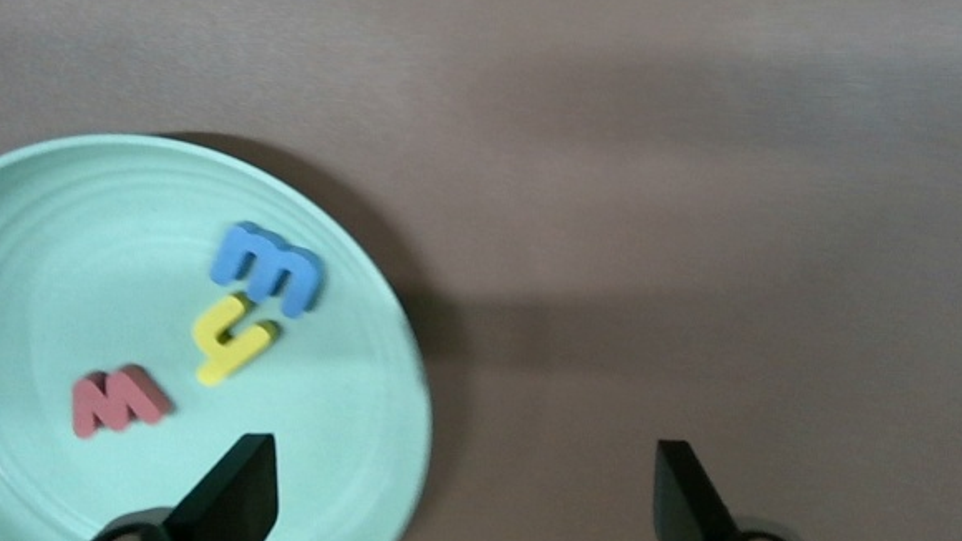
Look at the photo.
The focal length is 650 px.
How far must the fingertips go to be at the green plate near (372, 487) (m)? 0.102
